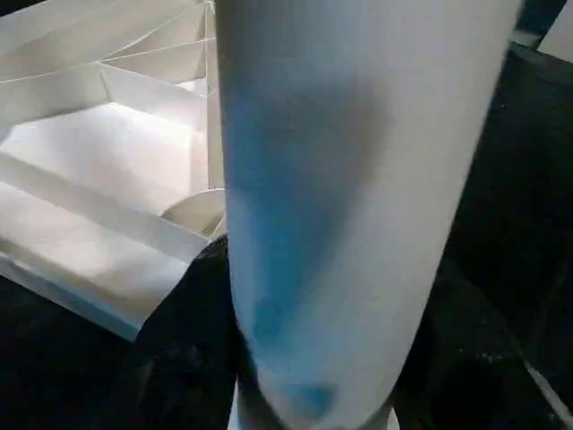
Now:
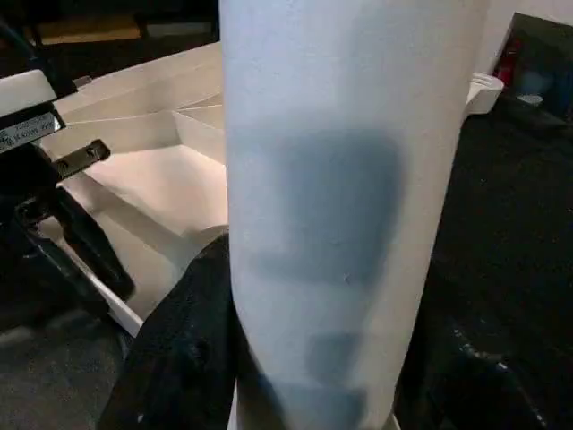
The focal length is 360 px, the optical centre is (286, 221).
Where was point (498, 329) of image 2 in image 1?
on the gripper
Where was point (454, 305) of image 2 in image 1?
on the gripper
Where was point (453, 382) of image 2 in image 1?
on the gripper
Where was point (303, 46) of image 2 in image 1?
out of view
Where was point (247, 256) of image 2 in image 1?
moved
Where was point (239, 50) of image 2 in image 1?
moved
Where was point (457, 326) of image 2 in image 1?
on the gripper
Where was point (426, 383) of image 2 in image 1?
on the gripper
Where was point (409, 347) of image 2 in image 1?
on the gripper
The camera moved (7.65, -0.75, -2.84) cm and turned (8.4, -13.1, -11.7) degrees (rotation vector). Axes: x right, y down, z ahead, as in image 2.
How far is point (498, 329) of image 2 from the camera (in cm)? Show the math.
Match in image 1: it moves with the camera, so can't triangulate
Estimated depth ≈ 6.6 cm
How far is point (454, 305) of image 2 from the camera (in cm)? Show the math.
Match in image 1: it moves with the camera, so can't triangulate
Estimated depth ≈ 7.2 cm
